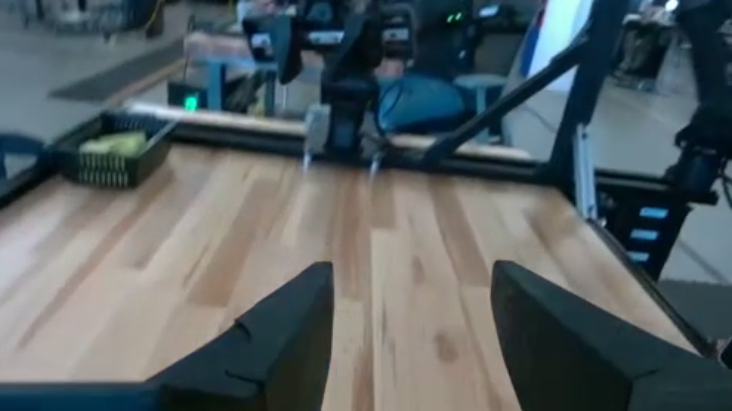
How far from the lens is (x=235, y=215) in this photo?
22.81 inches

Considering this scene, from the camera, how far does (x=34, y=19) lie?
4.966 meters

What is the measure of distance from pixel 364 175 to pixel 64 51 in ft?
16.009

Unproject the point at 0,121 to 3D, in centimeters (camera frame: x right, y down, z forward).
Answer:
(-225.1, -51.5, 296.8)

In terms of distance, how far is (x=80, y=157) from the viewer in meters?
0.579

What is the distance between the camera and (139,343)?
37.7 cm

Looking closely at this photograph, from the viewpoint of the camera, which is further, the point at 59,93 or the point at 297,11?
the point at 59,93

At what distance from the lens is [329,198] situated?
652 millimetres

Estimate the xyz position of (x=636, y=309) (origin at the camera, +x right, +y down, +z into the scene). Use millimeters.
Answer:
(288, 111, 501)

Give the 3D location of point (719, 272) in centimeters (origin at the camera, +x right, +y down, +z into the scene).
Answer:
(178.4, 34.0, 235.9)

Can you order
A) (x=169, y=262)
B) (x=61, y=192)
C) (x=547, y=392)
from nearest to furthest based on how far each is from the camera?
(x=547, y=392) < (x=169, y=262) < (x=61, y=192)

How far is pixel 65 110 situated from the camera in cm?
326.1

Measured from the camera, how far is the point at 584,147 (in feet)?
2.397

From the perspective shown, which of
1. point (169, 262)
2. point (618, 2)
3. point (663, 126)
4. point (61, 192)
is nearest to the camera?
point (169, 262)

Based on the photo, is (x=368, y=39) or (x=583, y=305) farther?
(x=368, y=39)

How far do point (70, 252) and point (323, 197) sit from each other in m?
0.300

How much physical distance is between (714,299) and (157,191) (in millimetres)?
2440

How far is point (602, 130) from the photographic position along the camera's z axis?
353.2 centimetres

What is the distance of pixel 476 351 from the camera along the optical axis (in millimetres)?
415

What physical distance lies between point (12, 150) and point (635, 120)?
4371 mm

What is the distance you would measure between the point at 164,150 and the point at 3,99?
347.6cm

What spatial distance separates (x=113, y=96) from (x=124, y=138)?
3365 mm

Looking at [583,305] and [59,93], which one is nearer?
[583,305]
